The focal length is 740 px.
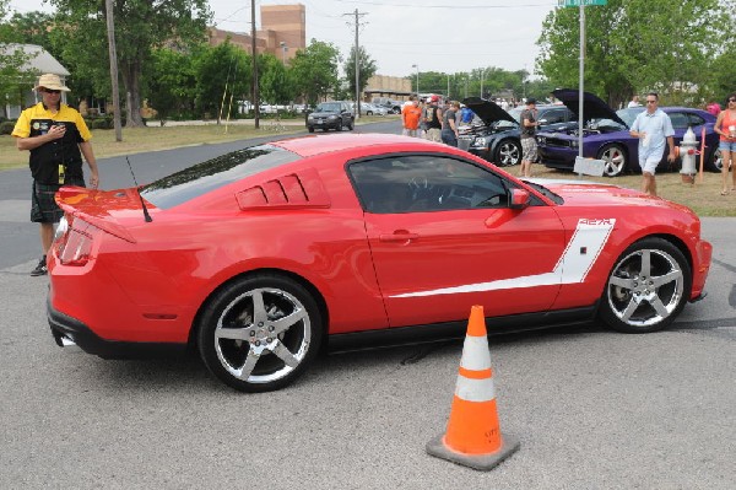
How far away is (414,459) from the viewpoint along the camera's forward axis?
345 centimetres

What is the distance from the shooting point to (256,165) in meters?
4.71

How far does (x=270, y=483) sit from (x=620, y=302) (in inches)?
119

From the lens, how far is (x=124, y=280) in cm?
398

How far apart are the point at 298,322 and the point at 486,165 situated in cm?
163

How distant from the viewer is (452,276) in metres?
4.61

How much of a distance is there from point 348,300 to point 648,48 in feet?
88.4

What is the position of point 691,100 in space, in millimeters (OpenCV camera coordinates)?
(11630, -5208, 26656)

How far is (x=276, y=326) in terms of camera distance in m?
4.23

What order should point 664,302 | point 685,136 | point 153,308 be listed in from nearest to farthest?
point 153,308 < point 664,302 < point 685,136

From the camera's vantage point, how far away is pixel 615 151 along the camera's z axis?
15953 millimetres

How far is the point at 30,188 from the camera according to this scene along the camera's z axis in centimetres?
1515

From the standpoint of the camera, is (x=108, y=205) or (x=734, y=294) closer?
(x=108, y=205)

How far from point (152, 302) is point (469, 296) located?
1.91 m

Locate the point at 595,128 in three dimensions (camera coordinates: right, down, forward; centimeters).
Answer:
(491, -251, 1598)

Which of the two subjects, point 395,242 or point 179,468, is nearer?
point 179,468

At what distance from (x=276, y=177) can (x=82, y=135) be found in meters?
3.54

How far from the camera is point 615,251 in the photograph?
504 cm

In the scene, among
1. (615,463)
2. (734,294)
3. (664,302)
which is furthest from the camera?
(734,294)

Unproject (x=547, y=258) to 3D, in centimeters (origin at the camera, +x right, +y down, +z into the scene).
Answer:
(118, 9, 486)

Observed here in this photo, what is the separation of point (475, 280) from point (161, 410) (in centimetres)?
203

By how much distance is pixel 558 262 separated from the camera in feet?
16.1

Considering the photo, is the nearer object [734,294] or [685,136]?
[734,294]
